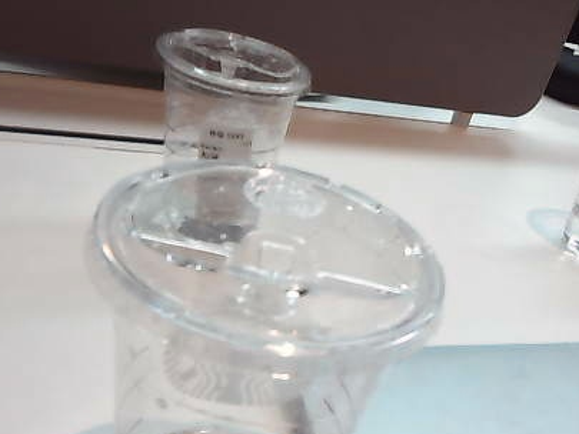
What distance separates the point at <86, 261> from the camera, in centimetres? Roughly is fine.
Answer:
41 centimetres
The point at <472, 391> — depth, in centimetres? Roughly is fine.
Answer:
33 centimetres
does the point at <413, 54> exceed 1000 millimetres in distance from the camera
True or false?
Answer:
false
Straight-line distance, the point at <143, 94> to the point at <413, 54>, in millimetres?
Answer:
303 millimetres
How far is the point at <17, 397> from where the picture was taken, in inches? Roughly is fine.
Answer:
12 inches
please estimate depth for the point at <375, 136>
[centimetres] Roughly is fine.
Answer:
74 centimetres
